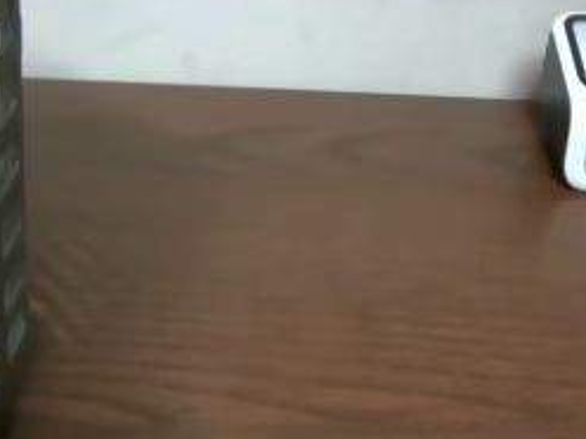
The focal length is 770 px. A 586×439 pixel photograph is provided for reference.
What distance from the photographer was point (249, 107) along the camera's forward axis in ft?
1.944

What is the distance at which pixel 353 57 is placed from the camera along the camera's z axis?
604mm

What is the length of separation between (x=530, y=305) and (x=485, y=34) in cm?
27.5

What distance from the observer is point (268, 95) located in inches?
24.06

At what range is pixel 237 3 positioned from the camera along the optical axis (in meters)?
0.583

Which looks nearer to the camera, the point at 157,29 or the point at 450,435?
the point at 450,435

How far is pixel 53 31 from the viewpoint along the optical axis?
23.57 inches

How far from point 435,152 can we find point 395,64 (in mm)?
103

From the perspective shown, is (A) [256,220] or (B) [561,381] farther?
(A) [256,220]

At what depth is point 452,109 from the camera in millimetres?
604

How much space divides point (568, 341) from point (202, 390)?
180mm

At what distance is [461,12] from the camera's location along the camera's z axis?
22.95 inches

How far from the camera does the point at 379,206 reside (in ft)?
1.569

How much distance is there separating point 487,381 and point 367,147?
234 mm

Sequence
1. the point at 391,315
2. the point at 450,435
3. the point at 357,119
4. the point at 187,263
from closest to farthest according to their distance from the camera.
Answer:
the point at 450,435 → the point at 391,315 → the point at 187,263 → the point at 357,119

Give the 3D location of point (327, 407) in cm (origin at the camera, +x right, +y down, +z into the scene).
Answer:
(1.6, 8.1, 33.4)

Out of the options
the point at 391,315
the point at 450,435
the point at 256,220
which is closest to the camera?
the point at 450,435

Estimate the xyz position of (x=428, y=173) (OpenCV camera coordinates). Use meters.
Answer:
(0.093, -0.031, 0.516)

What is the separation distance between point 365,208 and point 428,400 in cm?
16.2

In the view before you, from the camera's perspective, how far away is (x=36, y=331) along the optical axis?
1.219 ft

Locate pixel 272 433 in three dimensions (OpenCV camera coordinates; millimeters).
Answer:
(-8, 89, 322)

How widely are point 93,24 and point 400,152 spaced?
25.4 cm

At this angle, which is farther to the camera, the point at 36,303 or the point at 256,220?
the point at 256,220
